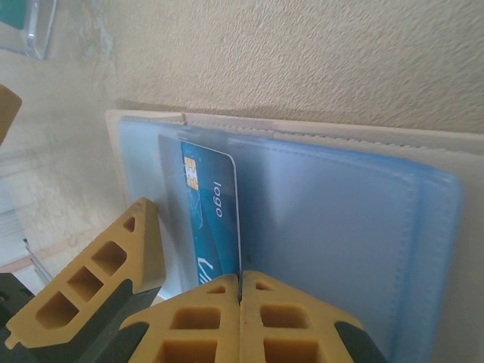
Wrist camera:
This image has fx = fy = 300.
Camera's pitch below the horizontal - 42°
